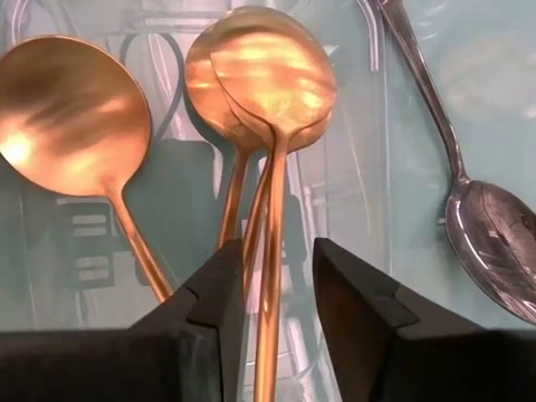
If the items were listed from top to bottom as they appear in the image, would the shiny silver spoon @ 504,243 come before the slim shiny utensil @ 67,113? no
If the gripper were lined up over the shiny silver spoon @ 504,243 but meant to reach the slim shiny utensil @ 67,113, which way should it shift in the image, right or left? left
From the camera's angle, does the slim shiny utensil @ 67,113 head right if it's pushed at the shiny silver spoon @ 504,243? yes
